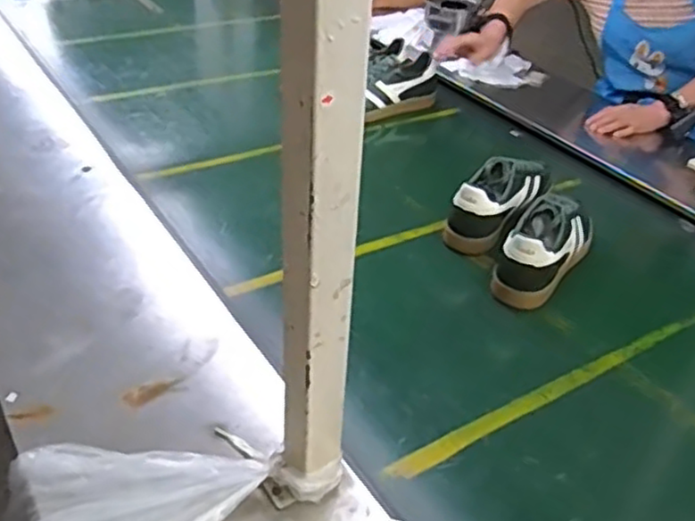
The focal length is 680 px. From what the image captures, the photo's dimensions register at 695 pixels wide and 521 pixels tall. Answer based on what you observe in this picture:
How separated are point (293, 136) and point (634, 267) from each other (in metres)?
1.097

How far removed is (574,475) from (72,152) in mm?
994

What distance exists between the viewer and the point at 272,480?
67.9 cm

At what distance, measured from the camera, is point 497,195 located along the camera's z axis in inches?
43.75

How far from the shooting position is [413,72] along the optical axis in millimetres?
1529

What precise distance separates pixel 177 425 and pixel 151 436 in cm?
2.9

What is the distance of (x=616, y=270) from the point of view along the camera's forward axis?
137.7 cm

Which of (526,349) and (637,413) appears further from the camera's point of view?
(526,349)

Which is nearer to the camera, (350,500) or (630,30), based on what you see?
(350,500)

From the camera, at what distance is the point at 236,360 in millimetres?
822

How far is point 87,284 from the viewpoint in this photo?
3.026ft

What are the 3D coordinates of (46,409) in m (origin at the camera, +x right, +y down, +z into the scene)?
(-0.326, 0.161, 0.755)

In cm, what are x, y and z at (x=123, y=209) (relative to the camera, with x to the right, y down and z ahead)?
(-35.4, -8.1, 109.9)

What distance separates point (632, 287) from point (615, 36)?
0.601 m

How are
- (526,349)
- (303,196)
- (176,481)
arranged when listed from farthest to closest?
(526,349) > (176,481) > (303,196)

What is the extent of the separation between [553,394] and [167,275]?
53.9 cm

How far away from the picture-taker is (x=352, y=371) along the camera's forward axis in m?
0.836

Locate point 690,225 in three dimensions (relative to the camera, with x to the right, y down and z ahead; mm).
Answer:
(639, -66, 1254)

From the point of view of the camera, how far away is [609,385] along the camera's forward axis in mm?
868

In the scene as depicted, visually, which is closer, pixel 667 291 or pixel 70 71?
pixel 667 291

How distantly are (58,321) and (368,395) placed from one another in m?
0.395

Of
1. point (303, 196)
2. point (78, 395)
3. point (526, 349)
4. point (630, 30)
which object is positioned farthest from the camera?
point (630, 30)

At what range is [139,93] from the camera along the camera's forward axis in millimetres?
1550
